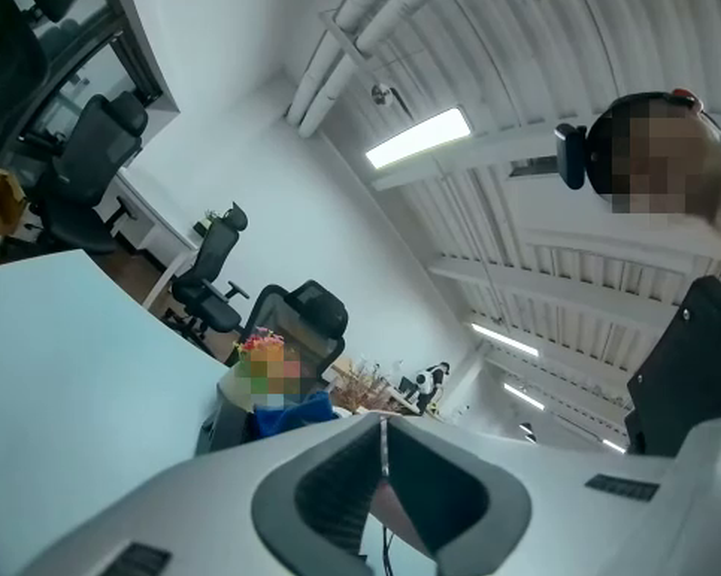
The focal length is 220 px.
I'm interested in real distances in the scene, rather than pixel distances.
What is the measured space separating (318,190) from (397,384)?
3.896 meters

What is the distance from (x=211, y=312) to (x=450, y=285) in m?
4.353

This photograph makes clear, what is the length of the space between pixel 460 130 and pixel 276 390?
1.917m

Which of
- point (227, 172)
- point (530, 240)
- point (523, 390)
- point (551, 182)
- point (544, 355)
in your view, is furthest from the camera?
point (523, 390)

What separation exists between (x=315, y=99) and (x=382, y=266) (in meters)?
2.650

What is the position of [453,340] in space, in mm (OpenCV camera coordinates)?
(2200, 1267, 4990)

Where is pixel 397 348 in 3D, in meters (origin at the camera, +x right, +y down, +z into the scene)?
(0.722, 1.193, 4.277)

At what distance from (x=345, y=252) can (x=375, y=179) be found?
50.41 inches

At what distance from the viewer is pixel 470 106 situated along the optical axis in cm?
174.1

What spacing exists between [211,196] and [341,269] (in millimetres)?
2100

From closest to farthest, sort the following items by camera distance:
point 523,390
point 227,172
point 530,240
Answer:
1. point 530,240
2. point 227,172
3. point 523,390

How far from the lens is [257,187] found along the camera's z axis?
2902 mm

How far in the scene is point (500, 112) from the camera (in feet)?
5.164

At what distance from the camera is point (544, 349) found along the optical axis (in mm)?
3470

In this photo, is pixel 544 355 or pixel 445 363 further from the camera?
pixel 445 363

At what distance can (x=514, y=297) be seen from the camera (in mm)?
3499

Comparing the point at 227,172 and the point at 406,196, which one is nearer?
the point at 227,172

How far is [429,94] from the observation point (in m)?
1.942

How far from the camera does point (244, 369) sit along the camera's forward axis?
566 mm

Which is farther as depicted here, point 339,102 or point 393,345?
point 393,345

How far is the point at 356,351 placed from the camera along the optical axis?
386.0 cm

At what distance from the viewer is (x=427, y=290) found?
4448 millimetres

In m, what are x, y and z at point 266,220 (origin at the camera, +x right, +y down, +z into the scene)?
(-1.306, -0.940, 3.018)
